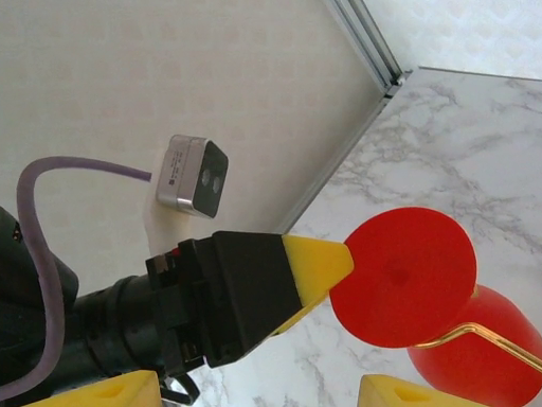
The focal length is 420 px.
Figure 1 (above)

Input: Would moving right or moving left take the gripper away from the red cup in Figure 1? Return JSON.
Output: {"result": "left"}
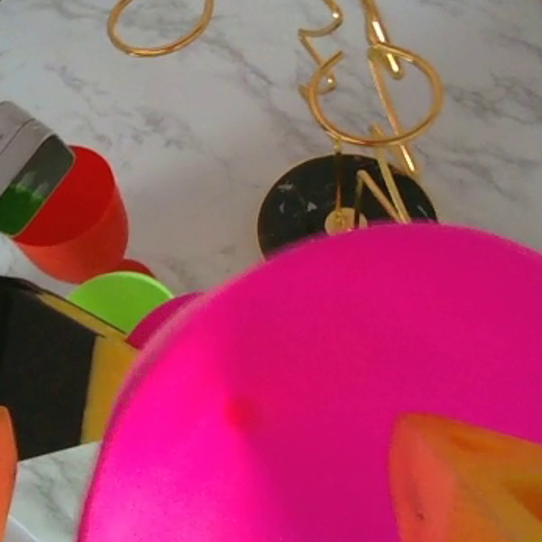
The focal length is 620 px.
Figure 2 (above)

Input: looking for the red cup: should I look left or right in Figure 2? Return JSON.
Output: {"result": "left"}
